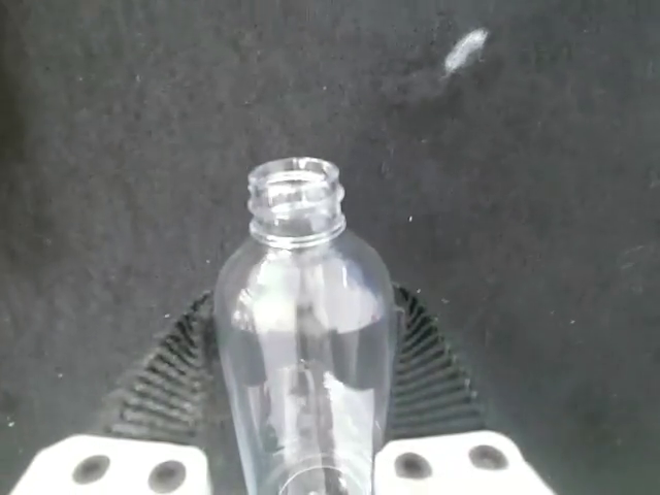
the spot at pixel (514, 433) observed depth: 165 mm
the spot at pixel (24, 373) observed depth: 164 mm
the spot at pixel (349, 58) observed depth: 148 mm
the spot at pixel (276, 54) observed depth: 148 mm
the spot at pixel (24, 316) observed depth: 161 mm
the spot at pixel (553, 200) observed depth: 154 mm
